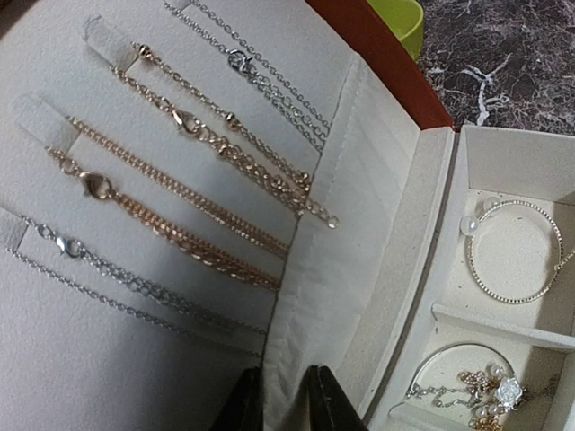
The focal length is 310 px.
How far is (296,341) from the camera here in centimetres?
10.2

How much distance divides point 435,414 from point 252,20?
0.198 meters

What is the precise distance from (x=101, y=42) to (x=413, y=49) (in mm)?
238

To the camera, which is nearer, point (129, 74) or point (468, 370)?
point (129, 74)

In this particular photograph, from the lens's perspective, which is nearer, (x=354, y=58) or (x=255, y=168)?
(x=255, y=168)

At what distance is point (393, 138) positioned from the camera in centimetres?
13.0

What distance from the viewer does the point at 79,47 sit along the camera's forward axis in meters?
0.061

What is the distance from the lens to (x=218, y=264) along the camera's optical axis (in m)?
0.091

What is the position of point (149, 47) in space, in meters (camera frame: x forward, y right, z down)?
(0.074, -0.038, -0.049)

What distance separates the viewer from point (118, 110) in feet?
0.233

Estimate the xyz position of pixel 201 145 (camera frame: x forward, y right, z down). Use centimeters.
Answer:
(8.6, -2.3, -2.1)

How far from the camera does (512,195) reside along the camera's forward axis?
152 mm

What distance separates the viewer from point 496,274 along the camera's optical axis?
14.0cm

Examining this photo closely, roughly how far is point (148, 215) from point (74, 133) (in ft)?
0.100

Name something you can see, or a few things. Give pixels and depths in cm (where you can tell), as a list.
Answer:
- flower pendant (505,391): 10.5 cm
- pearl bracelet (514,254)

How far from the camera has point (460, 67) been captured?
219mm

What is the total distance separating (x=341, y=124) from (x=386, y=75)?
0.040m
